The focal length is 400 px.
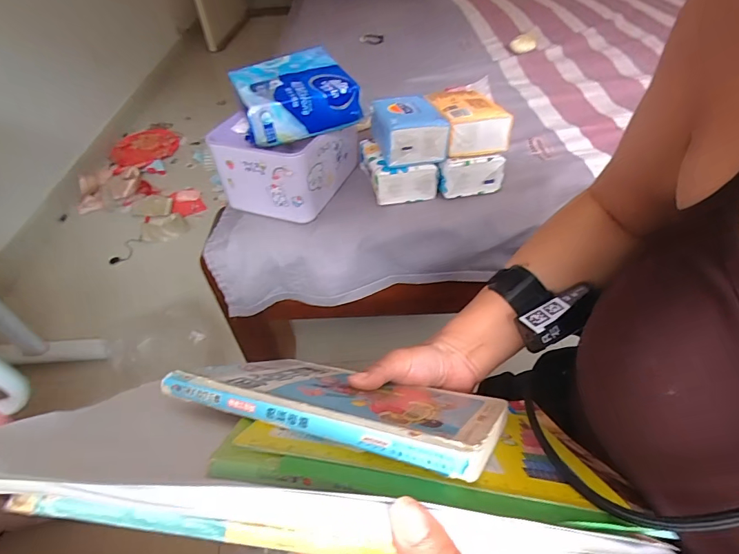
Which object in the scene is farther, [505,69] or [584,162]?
[505,69]

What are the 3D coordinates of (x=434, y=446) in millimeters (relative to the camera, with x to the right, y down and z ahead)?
(32, 84, 199)

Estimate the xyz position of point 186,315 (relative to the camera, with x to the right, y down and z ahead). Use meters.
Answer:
(-0.494, 0.105, 1.090)

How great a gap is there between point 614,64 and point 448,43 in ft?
1.523

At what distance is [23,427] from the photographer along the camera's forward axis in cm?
18.6

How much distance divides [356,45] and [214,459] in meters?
1.251

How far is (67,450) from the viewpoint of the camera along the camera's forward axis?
0.180m

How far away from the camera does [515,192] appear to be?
0.641 meters

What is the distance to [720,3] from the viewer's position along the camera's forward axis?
0.187 metres

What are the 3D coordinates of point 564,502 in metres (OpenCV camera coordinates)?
(0.096, 0.111, 0.198)

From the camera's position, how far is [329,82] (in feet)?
1.811

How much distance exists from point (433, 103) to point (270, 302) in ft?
1.360

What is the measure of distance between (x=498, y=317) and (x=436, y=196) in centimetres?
30.6

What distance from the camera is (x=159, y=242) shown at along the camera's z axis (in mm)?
1389

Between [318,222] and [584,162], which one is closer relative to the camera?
[318,222]

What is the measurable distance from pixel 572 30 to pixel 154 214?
5.056ft

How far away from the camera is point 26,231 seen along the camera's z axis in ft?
4.547

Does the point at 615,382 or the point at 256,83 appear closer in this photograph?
the point at 615,382

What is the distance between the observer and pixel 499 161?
60.8cm

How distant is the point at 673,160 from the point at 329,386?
279mm

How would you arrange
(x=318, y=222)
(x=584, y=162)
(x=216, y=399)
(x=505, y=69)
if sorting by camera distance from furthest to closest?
(x=505, y=69)
(x=584, y=162)
(x=318, y=222)
(x=216, y=399)

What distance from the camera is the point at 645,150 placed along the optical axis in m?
0.289

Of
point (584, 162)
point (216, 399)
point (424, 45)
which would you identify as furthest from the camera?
point (424, 45)
